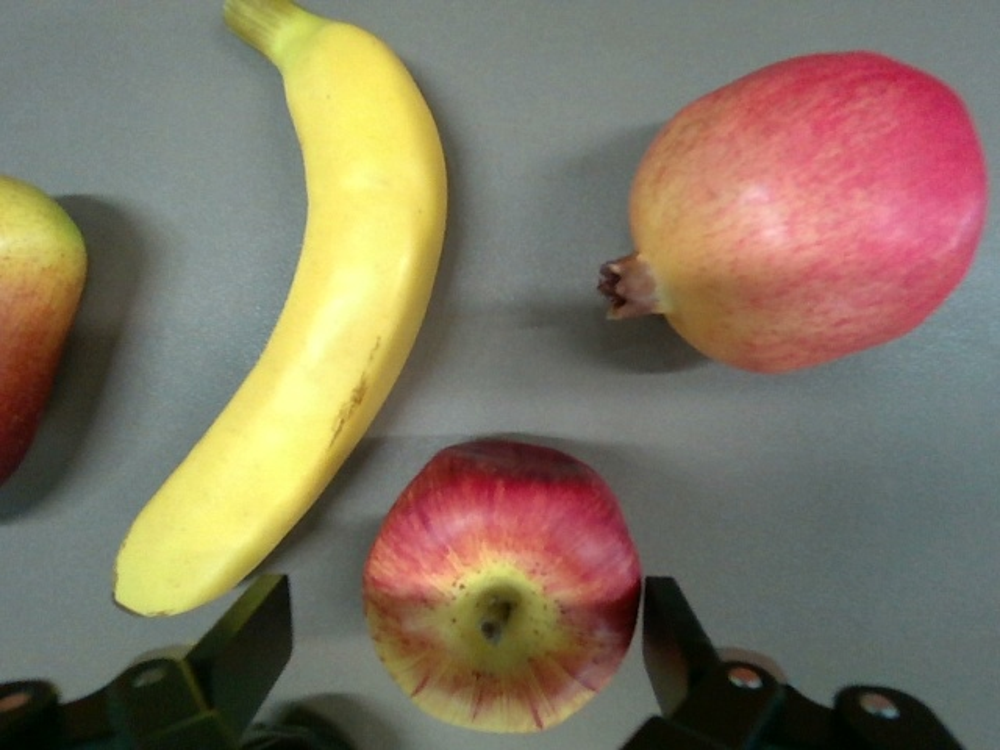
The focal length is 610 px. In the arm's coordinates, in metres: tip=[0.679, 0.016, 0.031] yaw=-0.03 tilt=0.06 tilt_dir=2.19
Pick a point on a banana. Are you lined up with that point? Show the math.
Banana: pixel (319, 297)
Going straight down, the gripper lands at: (467, 610)
Gap right in the picture ≈ -0.036 m
Gap up in the picture ≈ 0.085 m
Picture right, in the arm's axes = (cos(yaw), sin(yaw)) = (cos(-0.03), sin(-0.03)) = (1.000, -0.030)
Picture up, in the arm's axes = (-sin(yaw), cos(yaw)) = (0.030, 1.000)
Move = gap right · picture right + gap up · picture up = -0.036 · (1.000, -0.030) + 0.085 · (0.030, 1.000) = (-0.033, 0.086) m
Goal = tip + move = (0.679, 0.016) + (-0.033, 0.086) = (0.646, 0.102) m
Length of the move = √((-0.033)² + 0.086²) = 0.092 m
Lined up (within 0.02 m)? 0.092 ≥ 0.02, so no
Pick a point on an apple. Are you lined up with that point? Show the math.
Apple: pixel (502, 605)
Going straight down, the gripper lands at: (467, 610)
Gap right in the picture ≈ 0.012 m
Gap up in the picture ≈ 0.012 m
Picture right, in the arm's axes = (cos(yaw), sin(yaw)) = (cos(-0.03), sin(-0.03)) = (1.000, -0.030)
Picture up, in the arm's axes = (-sin(yaw), cos(yaw)) = (0.030, 1.000)
Move = gap right · picture right + gap up · picture up = 0.012 · (1.000, -0.030) + 0.012 · (0.030, 1.000) = (0.012, 0.012) m
Goal = tip + move = (0.679, 0.016) + (0.012, 0.012) = (0.691, 0.028) m
Length of the move = √(0.012² + 0.012²) = 0.017 m
Lined up (within 0.02 m)? 0.017 < 0.02, so yes
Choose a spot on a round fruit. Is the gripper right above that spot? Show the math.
Round fruit: pixel (813, 213)
Going straight down, the gripper lands at: (467, 610)
Gap right in the picture ≈ 0.075 m
Gap up in the picture ≈ 0.095 m
Picture right, in the arm's axes = (cos(yaw), sin(yaw)) = (cos(-0.03), sin(-0.03)) = (1.000, -0.030)
Picture up, in the arm's axes = (-sin(yaw), cos(yaw)) = (0.030, 1.000)
Move = gap right · picture right + gap up · picture up = 0.075 · (1.000, -0.030) + 0.095 · (0.030, 1.000) = (0.078, 0.093) m
Goal = tip + move = (0.679, 0.016) + (0.078, 0.093) = (0.757, 0.109) m
Length of the move = √(0.078² + 0.093²) = 0.121 m
Lined up (within 0.02 m)? 0.121 ≥ 0.02, so no
